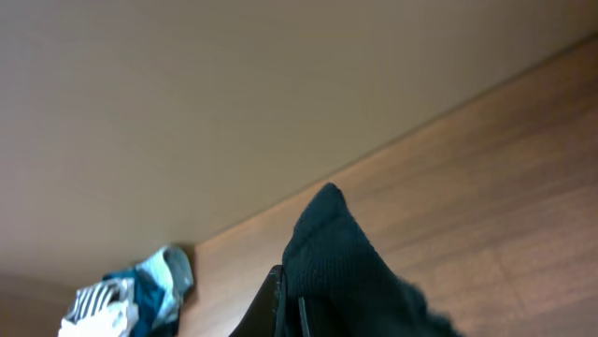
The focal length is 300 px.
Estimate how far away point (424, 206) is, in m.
0.572
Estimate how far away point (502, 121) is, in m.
0.574
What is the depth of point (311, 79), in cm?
52.0
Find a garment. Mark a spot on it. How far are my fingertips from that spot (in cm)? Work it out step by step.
Where the fingertips would meet: at (295, 279), depth ≈ 9.5 cm
Garment: at (108, 291), depth ≈ 74.1 cm
Forward = object depth - fingertip depth = 74.1 - 9.5 = 64.6 cm
Right of the fingertips ≈ -46.2 cm
Down from the fingertips ≈ 27.1 cm
Total distance = sqrt(forward^2 + right^2 + down^2) = sqrt(64.6^2 + (-46.2)^2 + 27.1^2) = 83.9 cm
